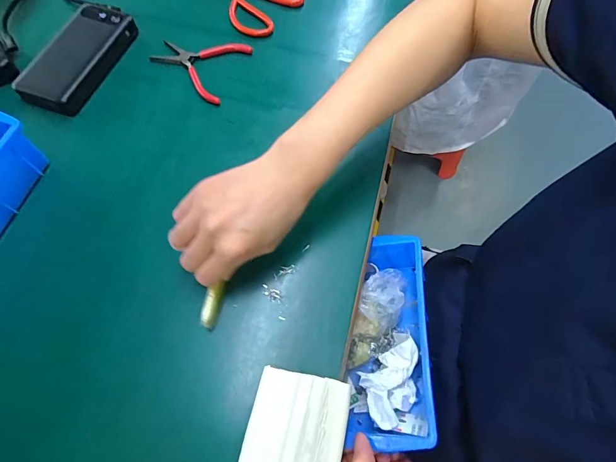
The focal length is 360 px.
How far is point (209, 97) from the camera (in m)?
0.45
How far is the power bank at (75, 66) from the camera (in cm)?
44.3
